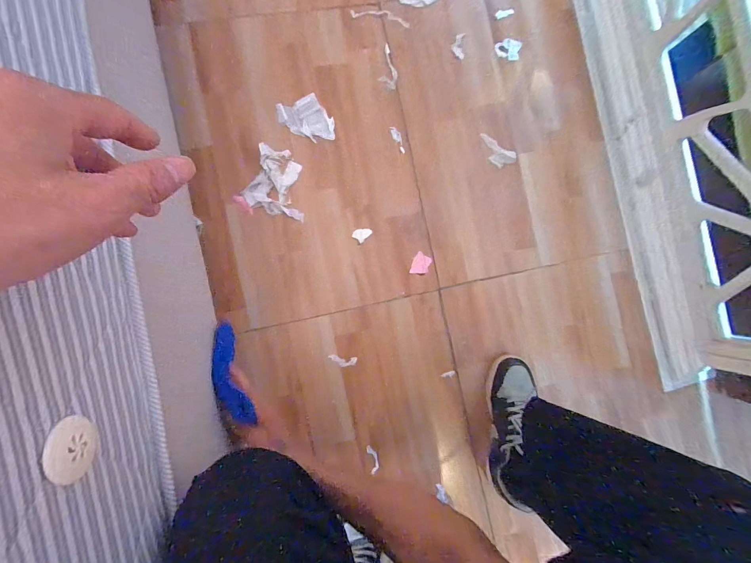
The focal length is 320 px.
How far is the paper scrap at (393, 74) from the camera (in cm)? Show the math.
Edge pixels: (389, 45), (383, 84)
Real size ≈ 8.2 cm
Size in the image = √((389 - 383)² + (84 - 45)²) = 39 px
Distance from the camera = focal length × real size / size in the image = 320 × 8.2 / 39 = 67.3 cm
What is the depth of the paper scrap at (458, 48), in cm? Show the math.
Edge pixels: (459, 33), (458, 60)
Real size ≈ 5.5 cm
Size in the image = √((459 - 458)² + (60 - 33)²) = 27 px
Distance from the camera = focal length × real size / size in the image = 320 × 5.5 / 27 = 65.2 cm
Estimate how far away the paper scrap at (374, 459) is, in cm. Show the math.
Edge pixels: (368, 445), (374, 474)
Real size ≈ 5.8 cm
Size in the image = √((374 - 368)² + (474 - 445)²) = 30 px
Distance from the camera = focal length × real size / size in the image = 320 × 5.8 / 30 = 61.9 cm
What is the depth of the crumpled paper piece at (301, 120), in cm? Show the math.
Edge pixels: (277, 119), (333, 119)
Real size ≈ 11.0 cm
Size in the image = 333 - 277 = 56 px
Distance from the camera = focal length × real size / size in the image = 320 × 11.0 / 56 = 62.9 cm
